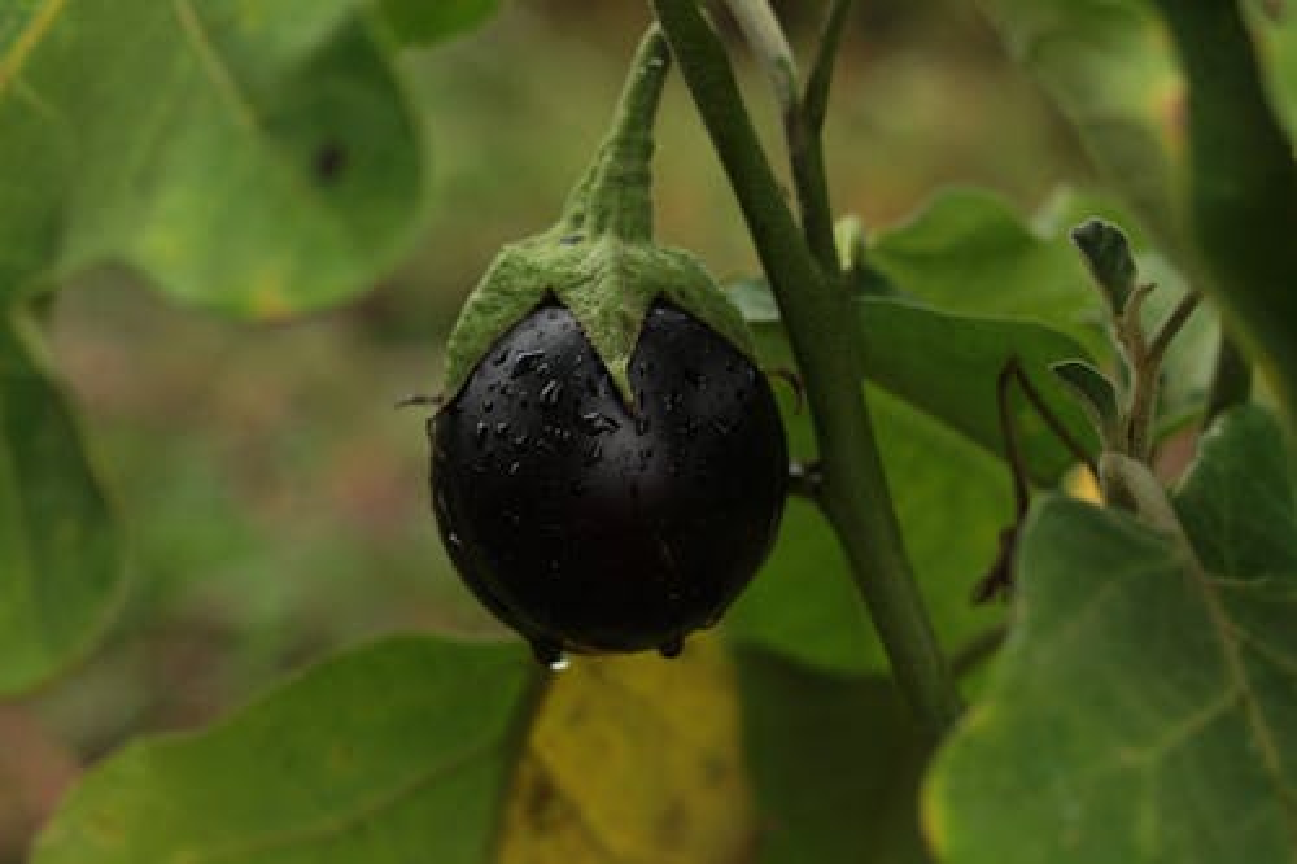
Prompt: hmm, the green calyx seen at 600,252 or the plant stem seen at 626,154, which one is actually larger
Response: The green calyx.

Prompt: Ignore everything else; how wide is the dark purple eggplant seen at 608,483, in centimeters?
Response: 6.8 centimeters.

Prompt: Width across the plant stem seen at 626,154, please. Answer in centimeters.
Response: 1.1 centimeters.

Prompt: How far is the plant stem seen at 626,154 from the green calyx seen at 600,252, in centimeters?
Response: 3.1 centimeters.

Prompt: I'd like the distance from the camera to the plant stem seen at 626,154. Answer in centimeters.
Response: 72.0 centimeters.

